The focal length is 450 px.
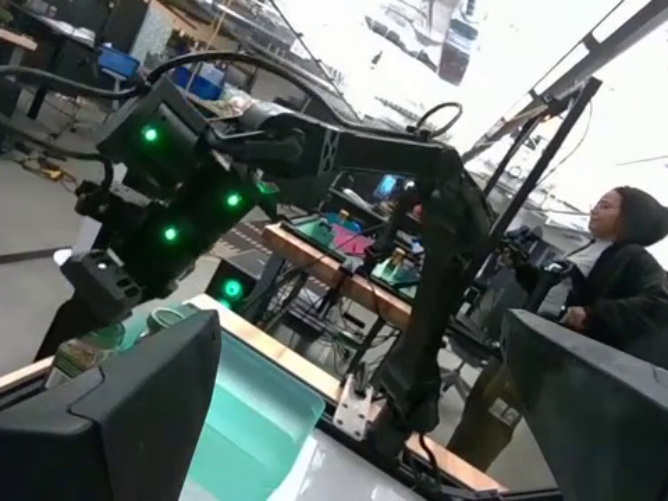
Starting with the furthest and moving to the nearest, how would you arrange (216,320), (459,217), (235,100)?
(235,100) > (459,217) > (216,320)

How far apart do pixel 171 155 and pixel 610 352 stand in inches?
12.91

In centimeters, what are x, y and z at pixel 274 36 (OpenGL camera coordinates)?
(-63.6, 228.5, -481.1)

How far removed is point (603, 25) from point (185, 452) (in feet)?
8.916

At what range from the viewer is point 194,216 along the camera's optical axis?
37.0 centimetres

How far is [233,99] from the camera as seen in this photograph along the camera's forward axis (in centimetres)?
440.1

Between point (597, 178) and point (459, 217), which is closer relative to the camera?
point (459, 217)

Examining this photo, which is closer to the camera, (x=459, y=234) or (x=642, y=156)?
(x=459, y=234)

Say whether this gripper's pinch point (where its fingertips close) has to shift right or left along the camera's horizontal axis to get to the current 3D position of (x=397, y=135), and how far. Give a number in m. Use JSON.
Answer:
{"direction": "right", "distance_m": 0.052}

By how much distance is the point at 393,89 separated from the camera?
4642 millimetres

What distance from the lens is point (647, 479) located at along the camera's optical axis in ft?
0.216

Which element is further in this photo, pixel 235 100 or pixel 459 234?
pixel 235 100

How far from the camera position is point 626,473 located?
0.229 feet

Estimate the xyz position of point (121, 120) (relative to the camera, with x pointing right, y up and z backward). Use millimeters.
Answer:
(-155, 95, -325)

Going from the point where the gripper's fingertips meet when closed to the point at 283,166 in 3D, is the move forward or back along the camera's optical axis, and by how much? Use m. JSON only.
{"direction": "forward", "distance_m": 0.261}

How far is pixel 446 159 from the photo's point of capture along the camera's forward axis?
18.22 inches

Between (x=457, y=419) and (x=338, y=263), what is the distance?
5.978 feet

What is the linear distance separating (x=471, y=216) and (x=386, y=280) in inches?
51.80

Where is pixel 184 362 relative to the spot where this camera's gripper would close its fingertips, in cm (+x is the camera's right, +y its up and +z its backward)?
(-3.6, -0.1, 2.7)

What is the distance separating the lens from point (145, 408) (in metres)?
0.068

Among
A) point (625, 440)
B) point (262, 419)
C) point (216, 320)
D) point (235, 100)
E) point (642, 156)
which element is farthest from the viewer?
point (235, 100)

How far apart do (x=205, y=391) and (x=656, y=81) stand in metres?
4.188

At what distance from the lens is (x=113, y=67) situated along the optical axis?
14.061 ft

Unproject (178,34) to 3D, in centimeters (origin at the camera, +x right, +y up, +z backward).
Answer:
(-168.4, 234.4, -483.8)

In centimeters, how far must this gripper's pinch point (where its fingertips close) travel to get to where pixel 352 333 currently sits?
271.6

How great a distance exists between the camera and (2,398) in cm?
40.2
